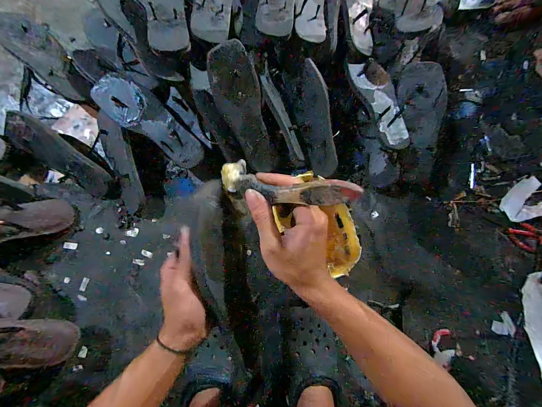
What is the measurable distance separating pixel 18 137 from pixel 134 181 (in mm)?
250

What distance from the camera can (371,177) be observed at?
0.524 meters

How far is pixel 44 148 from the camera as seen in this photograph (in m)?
0.512

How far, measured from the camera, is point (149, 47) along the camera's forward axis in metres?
0.425

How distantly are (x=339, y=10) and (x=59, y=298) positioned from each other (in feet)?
2.564

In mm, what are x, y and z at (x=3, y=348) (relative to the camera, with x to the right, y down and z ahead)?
(-418, 228, 379)

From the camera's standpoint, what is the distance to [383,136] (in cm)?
45.7

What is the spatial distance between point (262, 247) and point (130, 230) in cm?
37.7

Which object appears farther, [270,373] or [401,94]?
[401,94]

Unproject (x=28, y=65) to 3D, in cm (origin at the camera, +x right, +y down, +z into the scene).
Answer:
(-51.9, -29.7, 51.9)

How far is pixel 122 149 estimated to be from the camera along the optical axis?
47.3 centimetres

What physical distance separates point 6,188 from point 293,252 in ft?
1.847

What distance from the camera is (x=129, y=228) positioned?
49.7 centimetres

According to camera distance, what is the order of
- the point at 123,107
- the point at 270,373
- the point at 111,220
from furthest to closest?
the point at 111,220
the point at 123,107
the point at 270,373

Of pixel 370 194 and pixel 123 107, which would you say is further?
pixel 370 194

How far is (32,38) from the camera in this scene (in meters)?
0.530

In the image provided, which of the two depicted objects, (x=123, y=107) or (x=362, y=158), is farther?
(x=362, y=158)

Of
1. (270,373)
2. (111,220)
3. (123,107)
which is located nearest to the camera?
(270,373)

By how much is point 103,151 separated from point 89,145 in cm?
4.4

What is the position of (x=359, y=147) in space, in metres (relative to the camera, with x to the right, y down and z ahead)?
(0.192, -0.122, 0.526)

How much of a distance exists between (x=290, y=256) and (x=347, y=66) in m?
0.430

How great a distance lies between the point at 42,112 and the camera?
0.515m

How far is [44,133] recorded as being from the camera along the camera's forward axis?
511mm
